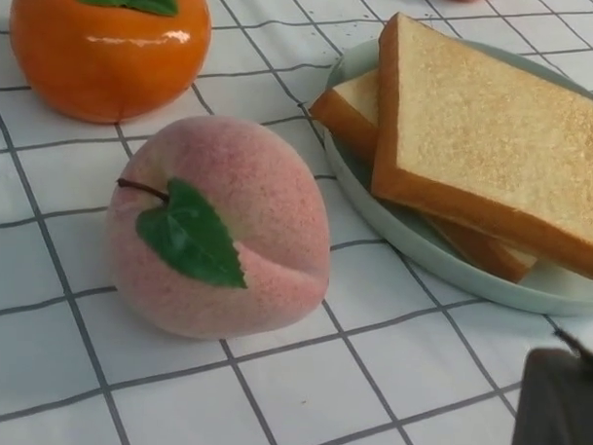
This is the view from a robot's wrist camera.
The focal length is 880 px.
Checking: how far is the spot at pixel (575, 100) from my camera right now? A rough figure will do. It's 450 millimeters away.
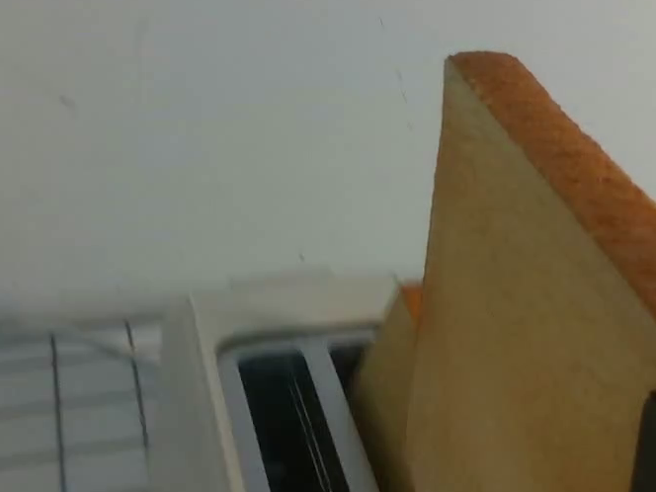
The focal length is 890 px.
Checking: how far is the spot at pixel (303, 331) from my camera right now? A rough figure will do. It's 419 millimeters away.
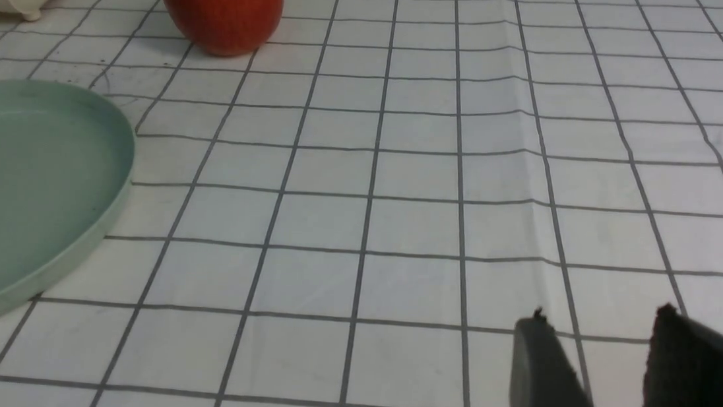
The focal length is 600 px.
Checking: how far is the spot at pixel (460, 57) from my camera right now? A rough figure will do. It's 416 millimeters away.
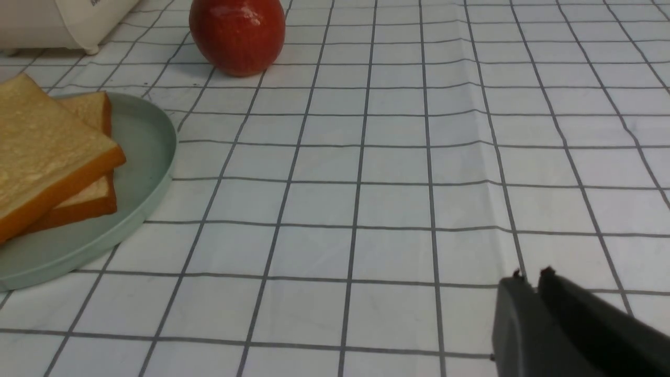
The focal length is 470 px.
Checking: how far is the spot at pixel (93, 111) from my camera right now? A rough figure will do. It's 345 millimeters away.
